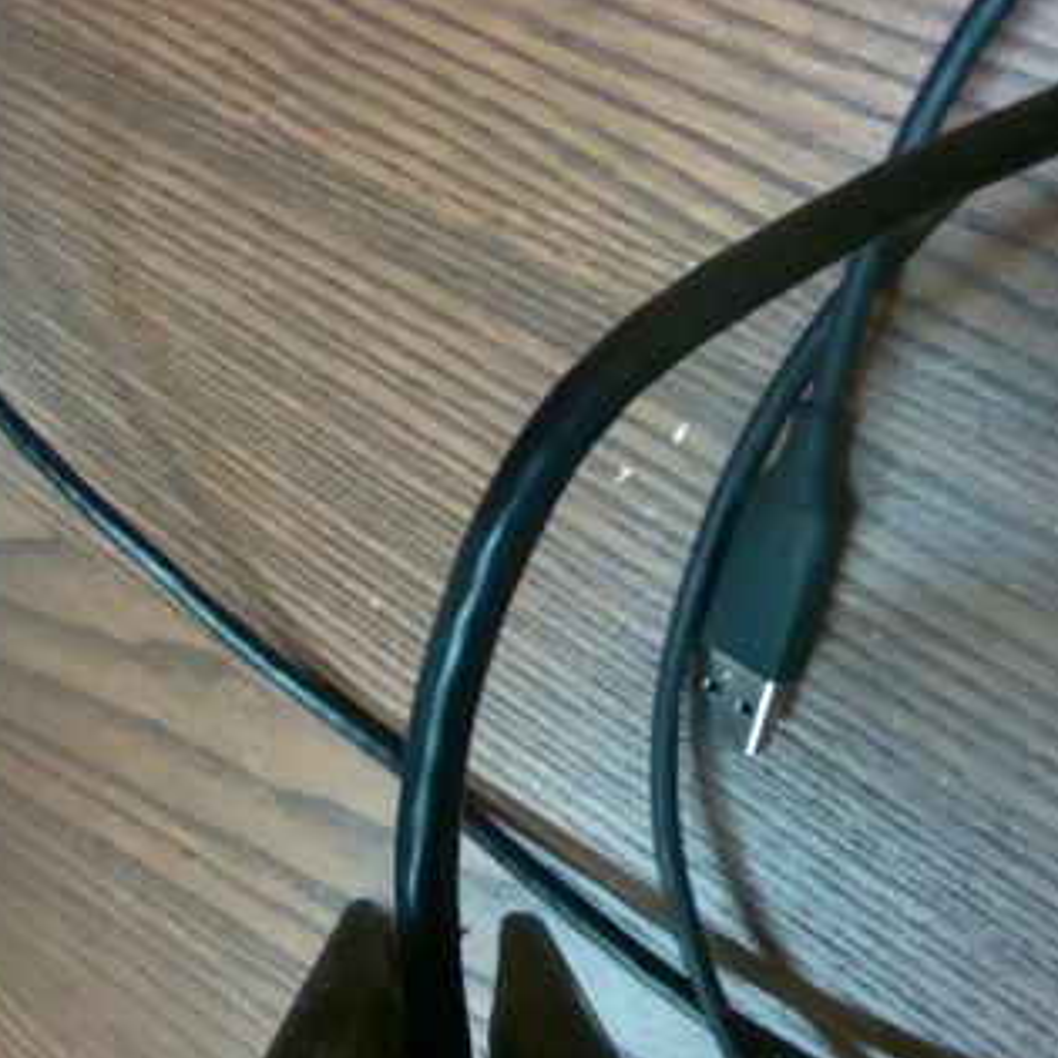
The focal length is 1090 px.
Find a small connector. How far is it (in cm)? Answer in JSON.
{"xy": [770, 586], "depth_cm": 15.1}
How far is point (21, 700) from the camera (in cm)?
23.9
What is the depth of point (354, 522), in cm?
18.7
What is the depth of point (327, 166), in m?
0.178
